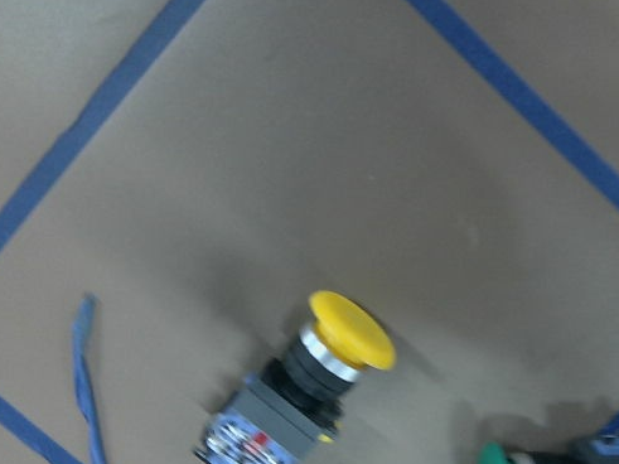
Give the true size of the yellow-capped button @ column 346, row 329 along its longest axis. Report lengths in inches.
approximately 1.5 inches
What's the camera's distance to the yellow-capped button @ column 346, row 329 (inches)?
approximately 8.2 inches
